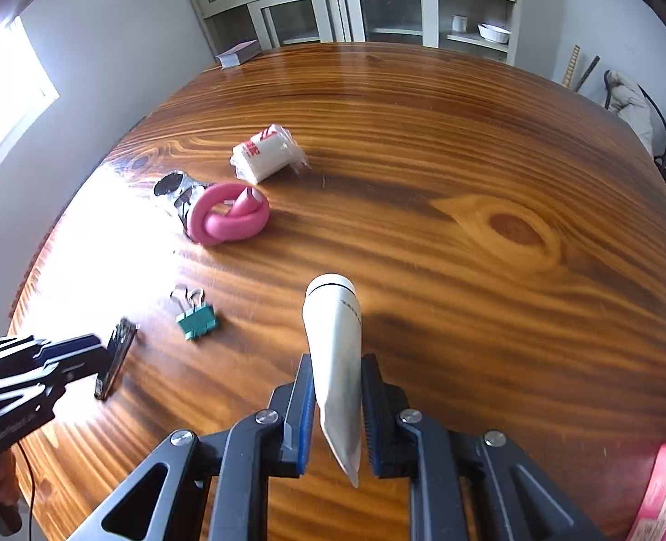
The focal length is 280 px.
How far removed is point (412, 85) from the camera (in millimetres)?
299

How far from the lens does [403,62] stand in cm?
34.8

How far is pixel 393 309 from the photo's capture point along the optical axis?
159 millimetres

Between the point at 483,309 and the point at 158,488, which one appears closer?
the point at 158,488

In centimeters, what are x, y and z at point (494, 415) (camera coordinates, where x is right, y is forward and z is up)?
(8.7, 11.9, -7.7)

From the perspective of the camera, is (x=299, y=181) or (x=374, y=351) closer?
(x=374, y=351)

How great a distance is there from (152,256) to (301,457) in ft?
0.733

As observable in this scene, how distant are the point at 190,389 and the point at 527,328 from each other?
0.702 feet

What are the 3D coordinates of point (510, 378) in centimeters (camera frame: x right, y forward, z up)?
(10.0, 12.7, -5.9)

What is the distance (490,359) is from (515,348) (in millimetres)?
18

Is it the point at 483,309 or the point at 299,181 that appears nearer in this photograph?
the point at 483,309

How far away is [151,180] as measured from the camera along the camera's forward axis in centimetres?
28.1

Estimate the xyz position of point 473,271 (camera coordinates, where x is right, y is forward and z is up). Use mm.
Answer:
(88, 163, 1)

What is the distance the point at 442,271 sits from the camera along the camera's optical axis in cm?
16.6

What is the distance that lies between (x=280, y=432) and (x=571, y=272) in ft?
0.686

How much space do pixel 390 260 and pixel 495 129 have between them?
0.682ft

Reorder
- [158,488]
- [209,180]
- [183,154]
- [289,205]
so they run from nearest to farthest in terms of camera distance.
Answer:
[158,488] < [289,205] < [209,180] < [183,154]

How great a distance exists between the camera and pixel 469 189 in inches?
7.73

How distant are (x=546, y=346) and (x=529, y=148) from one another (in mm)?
205

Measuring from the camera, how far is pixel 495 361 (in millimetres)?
134

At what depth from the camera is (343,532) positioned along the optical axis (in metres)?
0.099

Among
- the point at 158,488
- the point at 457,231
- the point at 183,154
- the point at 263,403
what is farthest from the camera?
the point at 183,154

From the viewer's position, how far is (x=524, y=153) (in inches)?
8.41
